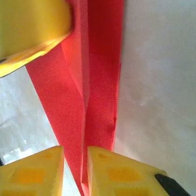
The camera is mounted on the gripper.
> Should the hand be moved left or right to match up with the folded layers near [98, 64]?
right
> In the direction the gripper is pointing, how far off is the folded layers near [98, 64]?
0.9 inches
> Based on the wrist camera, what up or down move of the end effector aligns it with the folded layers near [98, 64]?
1.6 inches up
